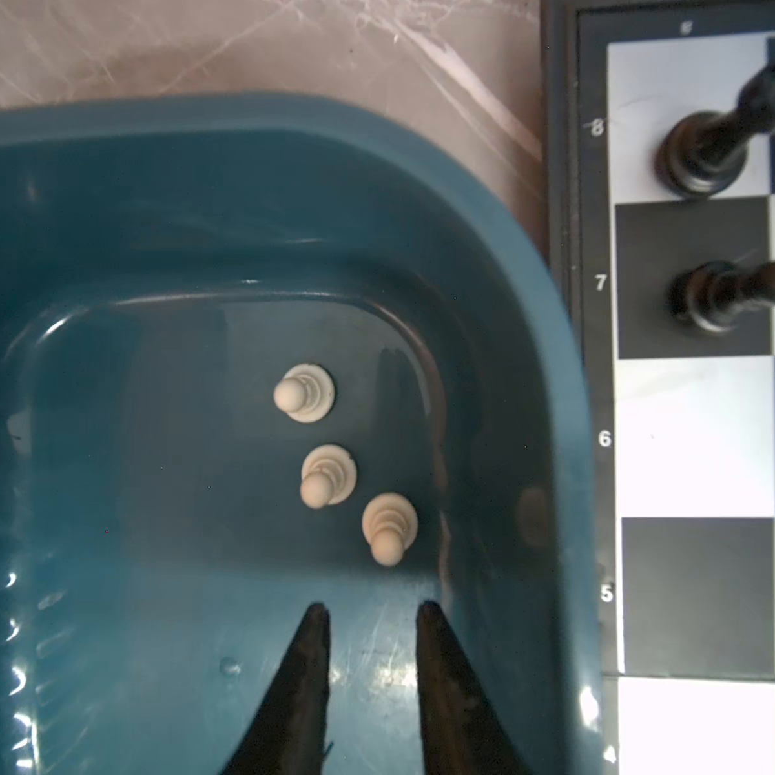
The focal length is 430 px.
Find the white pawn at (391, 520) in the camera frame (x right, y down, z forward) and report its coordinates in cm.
0.5, 3.7, 12.2
